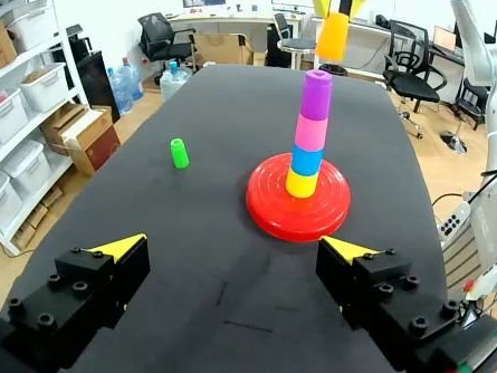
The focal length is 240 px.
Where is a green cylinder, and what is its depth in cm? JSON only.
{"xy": [179, 153], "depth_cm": 45.3}
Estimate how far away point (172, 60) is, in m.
2.604
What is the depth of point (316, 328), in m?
0.222
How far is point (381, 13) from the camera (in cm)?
218.3
